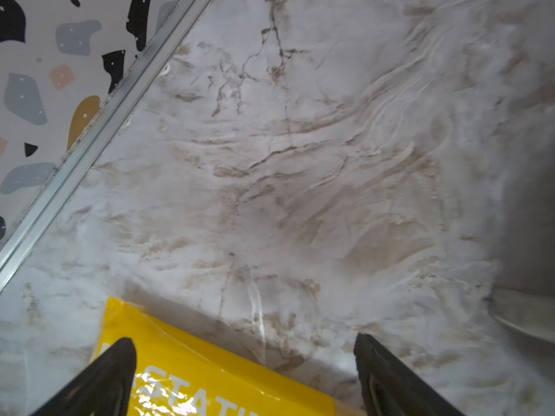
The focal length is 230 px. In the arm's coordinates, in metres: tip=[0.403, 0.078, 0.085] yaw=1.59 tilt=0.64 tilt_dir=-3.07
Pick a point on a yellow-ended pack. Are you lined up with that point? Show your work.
Yellow-ended pack: pixel (191, 379)
Where the gripper would land, going straight down: (248, 314)
Gap right in the image ≈ -0.033 m
Gap up in the image ≈ -0.030 m
Image right, in the arm's axes = (cos(yaw), sin(yaw)) = (cos(1.59), sin(1.59)) = (-0.019, 1.000)
Image up, in the arm's axes = (-sin(yaw), cos(yaw)) = (-1.000, -0.019)
Move = gap right × image right + gap up × image up = -0.033 × (-0.019, 1.000) + (-0.030) × (-1.000, -0.019) = (0.031, -0.032) m
New position = tip + move = (0.403, 0.078) + (0.031, -0.032) = (0.434, 0.046) m
Distance to move = √(0.031² + (-0.032)²) = 0.045 m
Lined up (within 0.02 m)? 0.045 ≥ 0.02, so no
